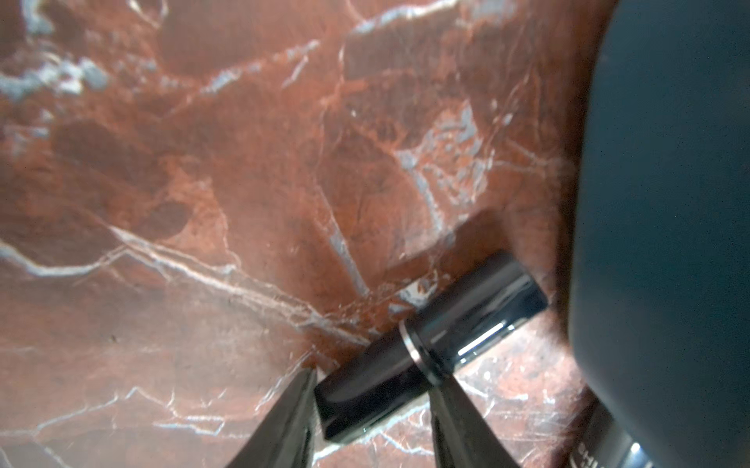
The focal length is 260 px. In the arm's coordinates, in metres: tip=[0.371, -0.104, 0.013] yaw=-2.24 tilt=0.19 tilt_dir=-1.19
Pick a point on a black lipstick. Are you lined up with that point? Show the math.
Black lipstick: at (496, 296)
Spot straight below the gripper: (373, 381)
Gap right in the picture ≈ 0.036 m
Gap up in the picture ≈ 0.036 m
Picture right, in the arm's axes = (cos(yaw), sin(yaw)) = (cos(-2.24), sin(-2.24)) = (-0.620, -0.784)
Picture up, in the arm's axes = (-sin(yaw), cos(yaw)) = (0.784, -0.620)
Move = gap right × picture right + gap up × picture up = 0.036 × (-0.620, -0.784) + 0.036 × (0.784, -0.620) = (0.006, -0.051) m
Target = tip + move = (0.371, -0.104) + (0.006, -0.051) = (0.377, -0.155) m
Distance to move = √(0.006² + (-0.051)²) = 0.051 m
Lined up (within 0.02 m)? 0.051 ≥ 0.02, so no
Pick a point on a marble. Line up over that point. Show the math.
Marble: at (264, 166)
Spot straight below the gripper: (373, 381)
Gap right in the picture ≈ -0.029 m
Gap up in the picture ≈ 0.071 m
Picture right, in the arm's axes = (cos(yaw), sin(yaw)) = (cos(-2.24), sin(-2.24)) = (-0.620, -0.784)
Picture up, in the arm's axes = (-sin(yaw), cos(yaw)) = (0.784, -0.620)
Move = gap right × picture right + gap up × picture up = -0.029 × (-0.620, -0.784) + 0.071 × (0.784, -0.620) = (0.074, -0.021) m
Target = tip + move = (0.371, -0.104) + (0.074, -0.021) = (0.445, -0.125) m
Distance to move = √(0.074² + (-0.021)²) = 0.077 m
Lined up already (within 0.02 m)? 0.077 ≥ 0.02, so no
